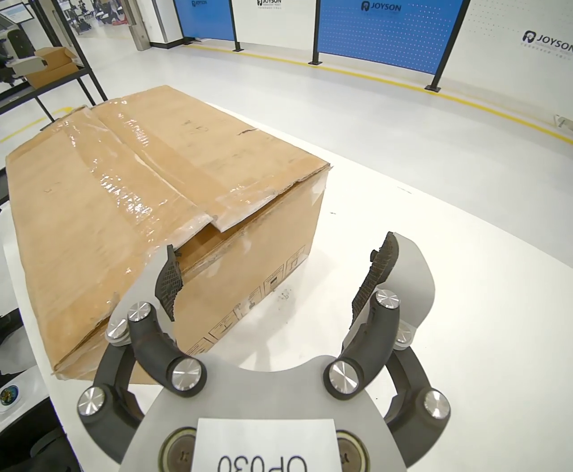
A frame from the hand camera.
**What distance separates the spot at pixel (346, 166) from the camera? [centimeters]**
42.7 cm

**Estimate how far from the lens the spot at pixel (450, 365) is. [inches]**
8.8 in

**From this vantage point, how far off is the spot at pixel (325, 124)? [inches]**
71.1 in

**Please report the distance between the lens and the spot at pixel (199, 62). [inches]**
117.2 in

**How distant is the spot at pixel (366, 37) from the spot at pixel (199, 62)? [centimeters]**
226.1 cm

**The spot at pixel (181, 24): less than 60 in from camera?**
no

